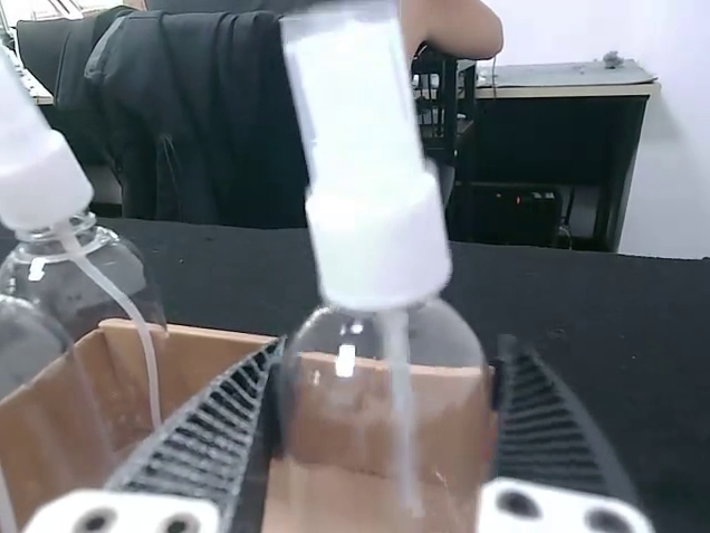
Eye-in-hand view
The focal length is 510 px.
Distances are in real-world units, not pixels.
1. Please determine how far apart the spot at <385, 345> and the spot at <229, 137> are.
About 0.570 m apart.
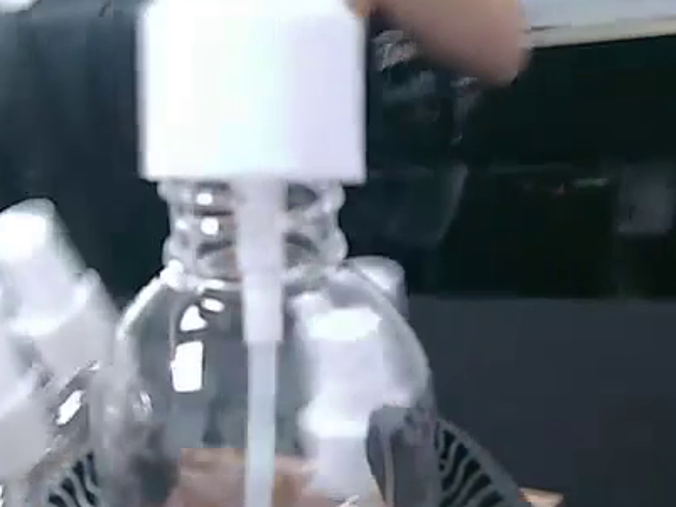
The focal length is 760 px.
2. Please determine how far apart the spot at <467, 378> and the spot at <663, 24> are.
About 1.299 m apart.
